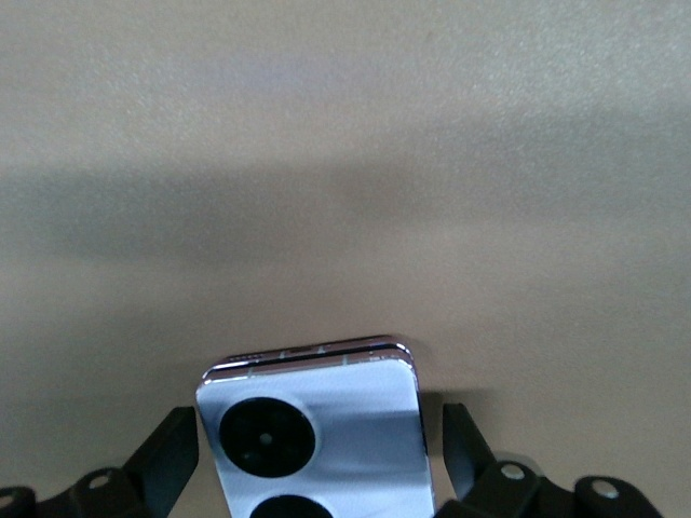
1. the depth at point (x=353, y=479) in inches?
5.5 inches
2. So how far away from us is point (x=122, y=52) in this picture in inches?
4.8 inches
3. Let me know the depth of point (x=246, y=44). [inches]
4.8 inches
4. Checking: how far is point (x=427, y=198) from my camera right now in inches?
5.1 inches
5. What's the distance to point (x=613, y=303) from the camera position in inches?
5.3 inches
6. Give the depth of point (x=273, y=50) relative to the camera. [inches]
4.8 inches
